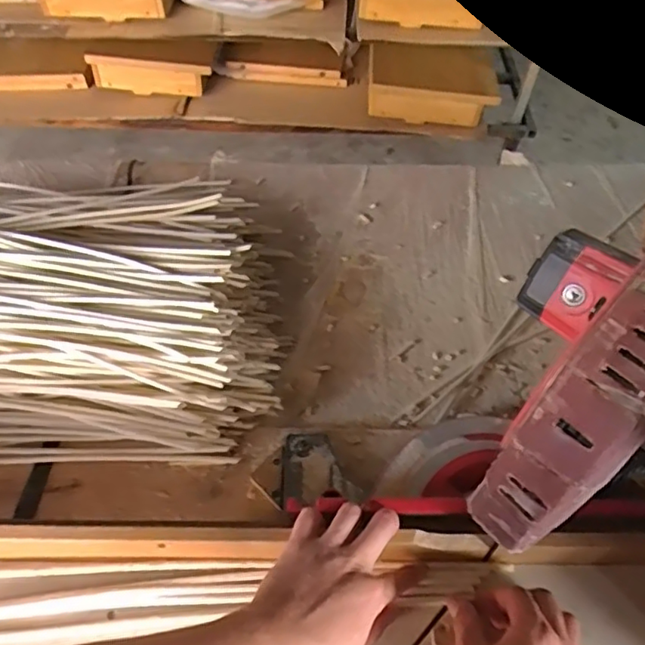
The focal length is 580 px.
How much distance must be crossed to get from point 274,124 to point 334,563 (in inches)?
68.62

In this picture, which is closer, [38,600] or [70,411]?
[38,600]

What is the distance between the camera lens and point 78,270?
0.76 metres

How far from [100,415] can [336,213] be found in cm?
51.9

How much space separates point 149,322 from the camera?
0.69m

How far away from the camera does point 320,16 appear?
5.589 feet

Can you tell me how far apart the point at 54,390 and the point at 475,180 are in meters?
0.79

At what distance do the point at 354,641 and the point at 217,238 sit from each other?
0.60m

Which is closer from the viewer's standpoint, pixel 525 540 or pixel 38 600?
pixel 525 540

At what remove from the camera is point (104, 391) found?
0.70 metres

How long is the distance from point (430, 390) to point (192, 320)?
1.058 feet

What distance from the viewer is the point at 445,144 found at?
7.514 ft

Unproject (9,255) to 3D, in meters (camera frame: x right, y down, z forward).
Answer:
(-0.412, -0.088, 0.763)

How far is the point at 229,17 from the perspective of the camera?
164.9 centimetres

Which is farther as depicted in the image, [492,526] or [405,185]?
[405,185]

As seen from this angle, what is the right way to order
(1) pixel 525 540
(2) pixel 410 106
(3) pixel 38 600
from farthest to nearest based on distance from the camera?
(2) pixel 410 106, (3) pixel 38 600, (1) pixel 525 540

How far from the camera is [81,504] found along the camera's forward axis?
65.3 centimetres

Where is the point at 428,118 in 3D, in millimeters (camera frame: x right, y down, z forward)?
(341, -655, 1864)

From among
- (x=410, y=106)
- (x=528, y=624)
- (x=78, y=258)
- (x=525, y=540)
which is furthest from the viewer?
(x=410, y=106)

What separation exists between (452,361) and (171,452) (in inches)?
15.46

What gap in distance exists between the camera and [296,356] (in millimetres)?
798

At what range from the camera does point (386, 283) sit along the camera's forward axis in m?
0.90

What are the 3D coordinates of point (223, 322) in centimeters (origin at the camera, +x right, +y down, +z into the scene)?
(-12.0, 0.0, 70.5)
